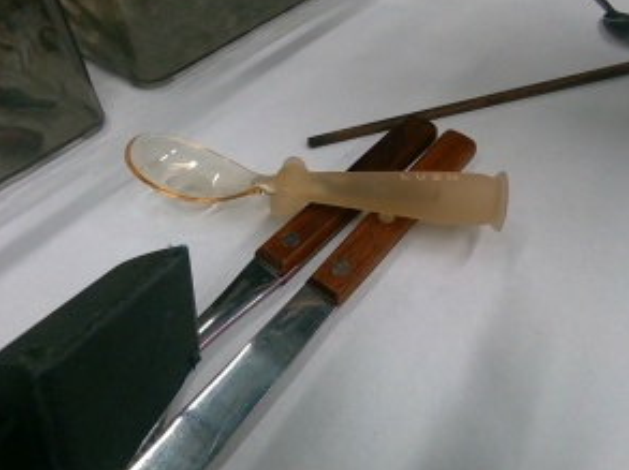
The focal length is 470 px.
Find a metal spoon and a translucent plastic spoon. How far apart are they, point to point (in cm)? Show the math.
Metal spoon: at (617, 20), depth: about 30.3 cm
Translucent plastic spoon: at (449, 198), depth: about 15.3 cm
Difference across the image: about 18.4 cm
Depth difference = 30.3 - 15.3 = 15.0 cm
Total distance = sqrt(difference across the image^2 + depth difference^2) = sqrt(18.4^2 + 15.0^2) = 23.7 cm
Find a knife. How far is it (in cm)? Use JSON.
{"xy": [215, 419], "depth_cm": 12.2}
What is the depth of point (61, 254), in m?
0.152
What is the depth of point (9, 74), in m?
0.151
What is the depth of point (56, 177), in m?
0.173
